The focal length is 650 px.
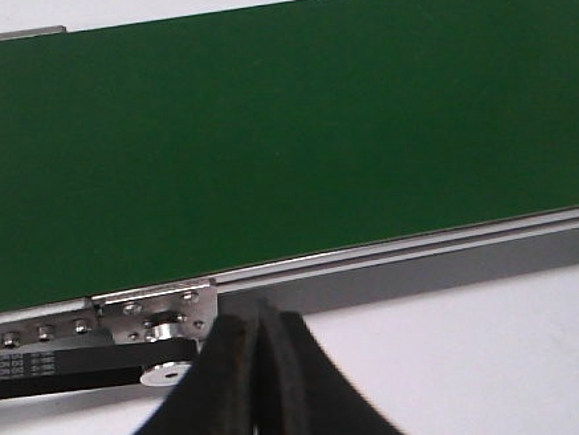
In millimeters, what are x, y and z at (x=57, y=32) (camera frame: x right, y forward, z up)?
(-120, 332, 96)

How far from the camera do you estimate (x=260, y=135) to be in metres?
0.308

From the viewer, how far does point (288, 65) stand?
1.083 ft

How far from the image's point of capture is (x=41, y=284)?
10.44 inches

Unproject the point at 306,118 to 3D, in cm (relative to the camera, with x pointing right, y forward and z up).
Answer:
(0.8, 31.5, 4.8)

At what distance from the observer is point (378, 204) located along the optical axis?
11.56 inches

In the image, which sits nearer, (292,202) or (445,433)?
(292,202)

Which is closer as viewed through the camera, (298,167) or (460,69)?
(298,167)

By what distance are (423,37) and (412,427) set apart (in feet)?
0.645

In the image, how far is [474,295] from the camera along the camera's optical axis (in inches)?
13.94

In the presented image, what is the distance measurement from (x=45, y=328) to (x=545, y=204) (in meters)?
0.223

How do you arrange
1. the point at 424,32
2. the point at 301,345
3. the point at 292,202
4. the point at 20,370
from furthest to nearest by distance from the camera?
the point at 424,32 > the point at 292,202 > the point at 20,370 > the point at 301,345

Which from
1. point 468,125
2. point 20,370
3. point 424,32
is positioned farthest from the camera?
point 424,32

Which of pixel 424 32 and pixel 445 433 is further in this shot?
pixel 424 32

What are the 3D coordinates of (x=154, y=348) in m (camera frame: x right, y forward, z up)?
(-0.058, 0.279, -0.056)

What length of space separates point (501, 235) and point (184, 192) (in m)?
0.145

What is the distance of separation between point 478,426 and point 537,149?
135 millimetres

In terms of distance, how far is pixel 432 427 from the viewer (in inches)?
12.54

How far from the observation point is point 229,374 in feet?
0.294

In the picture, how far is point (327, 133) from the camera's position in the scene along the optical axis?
31.1 cm

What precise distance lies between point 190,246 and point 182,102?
78 millimetres

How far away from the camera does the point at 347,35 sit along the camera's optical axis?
34.2 centimetres

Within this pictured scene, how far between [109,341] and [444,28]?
23.2 centimetres
